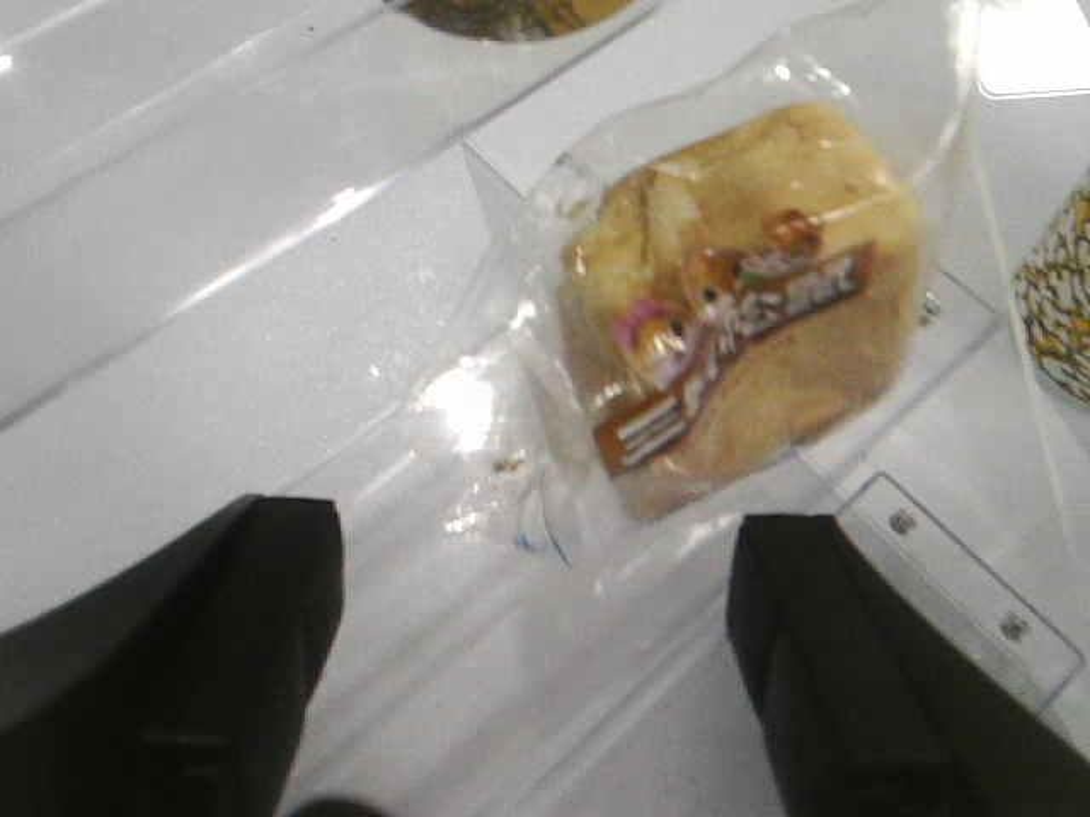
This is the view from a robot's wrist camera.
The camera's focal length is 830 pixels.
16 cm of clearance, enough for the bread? yes
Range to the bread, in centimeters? The z-distance from the camera to the bread is 14.7 cm.
